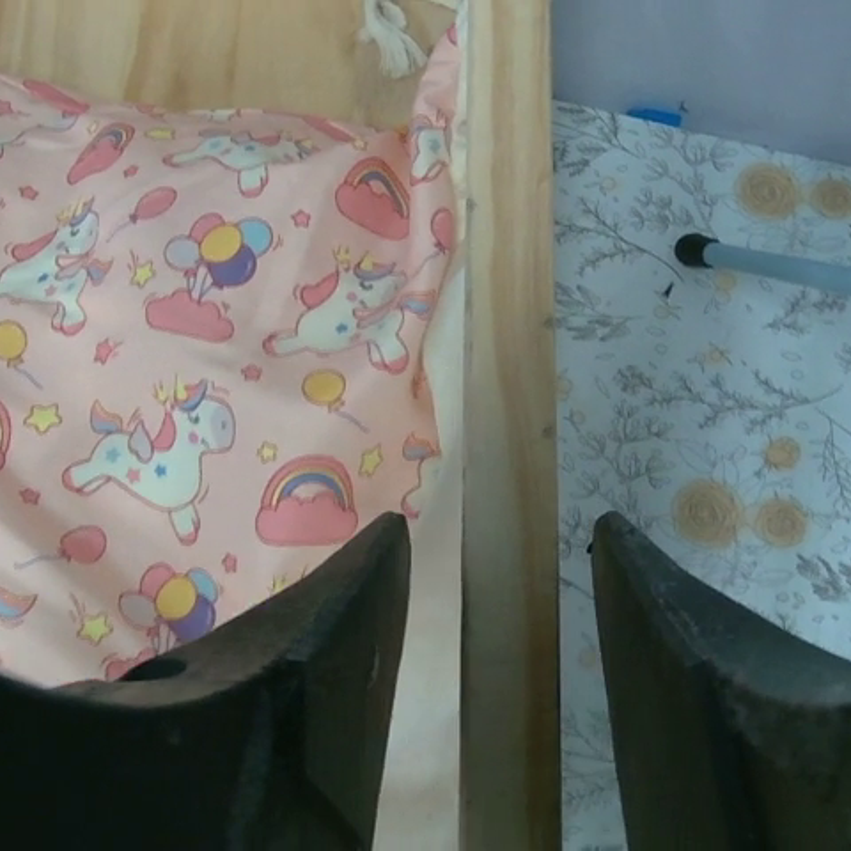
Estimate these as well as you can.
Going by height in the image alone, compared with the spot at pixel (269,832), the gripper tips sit higher.
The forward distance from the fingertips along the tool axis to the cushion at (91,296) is 5 inches.
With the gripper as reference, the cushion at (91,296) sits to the left.
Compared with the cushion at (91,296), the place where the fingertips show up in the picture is lower.
